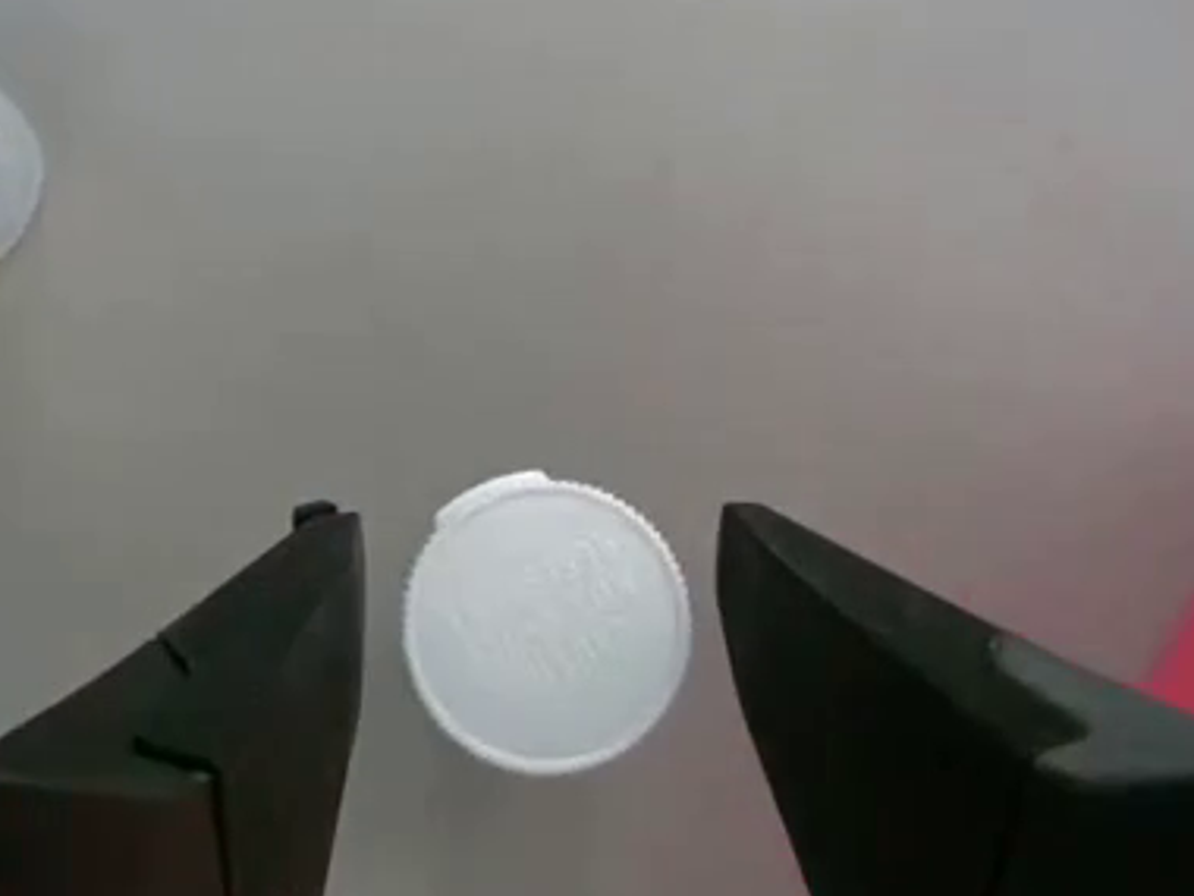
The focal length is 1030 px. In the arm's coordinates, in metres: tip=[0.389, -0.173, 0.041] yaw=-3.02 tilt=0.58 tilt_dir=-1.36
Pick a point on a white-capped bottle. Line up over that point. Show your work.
White-capped bottle: pixel (548, 624)
Where the gripper would land: (570, 571)
Offset right in the picture ≈ -0.003 m
Offset up in the picture ≈ -0.005 m
Picture right, in the arm's axes = (cos(yaw), sin(yaw)) = (cos(-3.02), sin(-3.02)) = (-0.993, -0.121)
Picture up, in the arm's axes = (-sin(yaw), cos(yaw)) = (0.121, -0.993)
Move = offset right * picture right + offset up * picture up = -0.003 * (-0.993, -0.121) + (-0.005) * (0.121, -0.993) = (0.002, 0.005) m
New position = tip + move = (0.389, -0.173) + (0.002, 0.005) = (0.391, -0.168) m
Distance to move = sqrt(0.002^2 + 0.005^2) = 0.005 m
Lined up already (within 0.02 m)? 0.005 < 0.02, so yes
